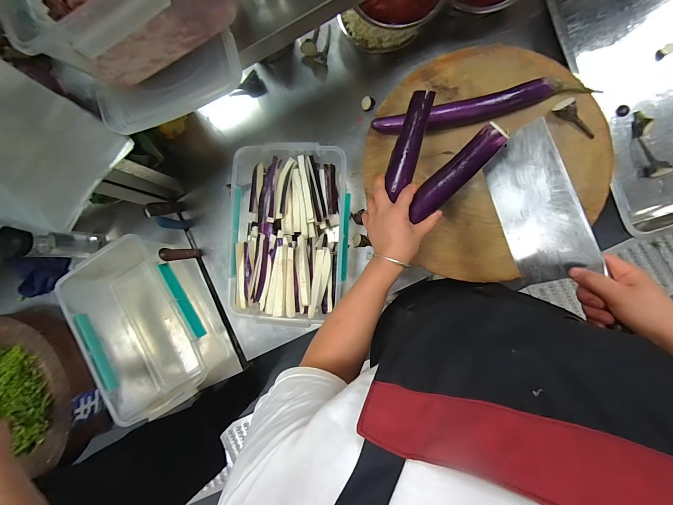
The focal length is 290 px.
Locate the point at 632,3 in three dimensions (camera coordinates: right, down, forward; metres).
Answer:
(0.639, -0.538, 0.619)

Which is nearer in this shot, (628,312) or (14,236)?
(628,312)

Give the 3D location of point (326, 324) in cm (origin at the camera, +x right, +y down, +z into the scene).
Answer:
(-1.6, 11.4, 45.5)

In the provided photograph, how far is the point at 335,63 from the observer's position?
2.328 feet

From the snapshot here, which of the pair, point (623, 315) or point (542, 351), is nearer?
point (542, 351)

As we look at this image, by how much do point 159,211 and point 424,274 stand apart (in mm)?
640

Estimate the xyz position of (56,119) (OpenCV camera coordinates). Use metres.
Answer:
(-0.392, -0.187, 0.402)

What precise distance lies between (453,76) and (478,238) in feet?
1.105

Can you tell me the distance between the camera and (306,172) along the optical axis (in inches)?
24.52

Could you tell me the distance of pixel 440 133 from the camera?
56.5 cm

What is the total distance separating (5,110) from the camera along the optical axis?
36.0cm

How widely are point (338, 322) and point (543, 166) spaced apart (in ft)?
1.230

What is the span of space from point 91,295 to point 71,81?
510 millimetres

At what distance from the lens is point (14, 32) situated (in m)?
0.316

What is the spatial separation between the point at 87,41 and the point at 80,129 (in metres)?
0.147

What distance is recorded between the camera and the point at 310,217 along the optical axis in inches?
25.00

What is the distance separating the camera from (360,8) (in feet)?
1.965

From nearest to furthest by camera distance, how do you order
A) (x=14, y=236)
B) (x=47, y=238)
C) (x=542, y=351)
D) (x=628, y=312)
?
(x=542, y=351), (x=628, y=312), (x=14, y=236), (x=47, y=238)

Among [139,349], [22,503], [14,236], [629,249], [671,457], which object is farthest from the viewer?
[629,249]

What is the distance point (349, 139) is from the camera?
706 millimetres

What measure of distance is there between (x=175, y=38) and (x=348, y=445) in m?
0.507

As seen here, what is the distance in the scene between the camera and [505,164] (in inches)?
17.62
